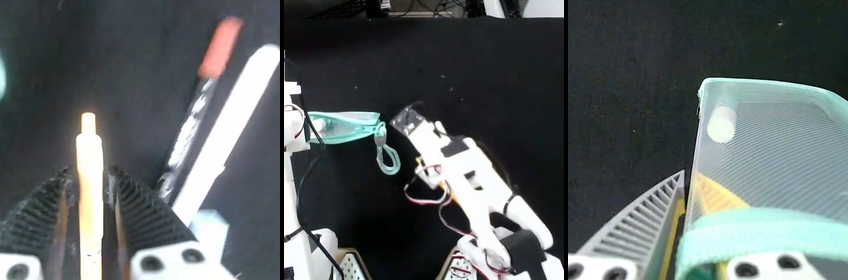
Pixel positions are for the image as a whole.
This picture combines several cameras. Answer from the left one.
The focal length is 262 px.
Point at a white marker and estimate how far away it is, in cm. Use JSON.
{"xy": [230, 125], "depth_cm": 13.3}
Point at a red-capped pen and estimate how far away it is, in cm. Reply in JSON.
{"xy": [216, 49], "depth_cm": 12.4}
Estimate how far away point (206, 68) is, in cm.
12.6
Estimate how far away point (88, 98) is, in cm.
13.0
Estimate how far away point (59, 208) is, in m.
0.103
